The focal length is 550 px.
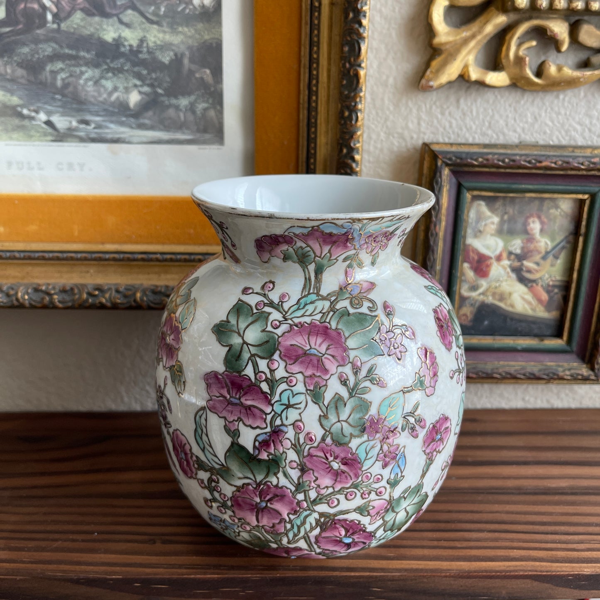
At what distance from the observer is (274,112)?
0.54 metres

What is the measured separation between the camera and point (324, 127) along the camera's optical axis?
1.78 feet

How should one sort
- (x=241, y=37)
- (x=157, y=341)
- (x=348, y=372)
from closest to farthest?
(x=348, y=372) < (x=157, y=341) < (x=241, y=37)

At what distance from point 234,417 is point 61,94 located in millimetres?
377

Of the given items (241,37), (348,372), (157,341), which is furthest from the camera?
(241,37)

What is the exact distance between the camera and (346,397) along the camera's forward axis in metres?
0.35

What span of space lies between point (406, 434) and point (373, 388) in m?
0.04

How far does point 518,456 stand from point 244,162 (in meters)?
0.42

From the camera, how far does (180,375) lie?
0.38m

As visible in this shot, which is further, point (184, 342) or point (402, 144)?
point (402, 144)

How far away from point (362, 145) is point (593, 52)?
244 mm

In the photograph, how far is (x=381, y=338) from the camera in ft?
1.18

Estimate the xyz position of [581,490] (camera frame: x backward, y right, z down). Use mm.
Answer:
(-531, 269, 182)

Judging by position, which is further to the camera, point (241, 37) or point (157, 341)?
point (241, 37)

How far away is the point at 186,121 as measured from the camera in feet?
1.80

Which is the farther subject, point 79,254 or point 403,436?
point 79,254

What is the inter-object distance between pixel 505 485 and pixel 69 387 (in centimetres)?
50

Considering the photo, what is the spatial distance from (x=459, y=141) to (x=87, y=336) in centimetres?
47

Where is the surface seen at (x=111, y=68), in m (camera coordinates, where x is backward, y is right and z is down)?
(-0.53, -0.18, -0.22)

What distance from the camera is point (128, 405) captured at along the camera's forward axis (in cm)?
68

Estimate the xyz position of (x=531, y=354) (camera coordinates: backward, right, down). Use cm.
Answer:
(-63, 26, 6)

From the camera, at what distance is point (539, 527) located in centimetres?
48

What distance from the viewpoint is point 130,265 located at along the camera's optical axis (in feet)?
1.90
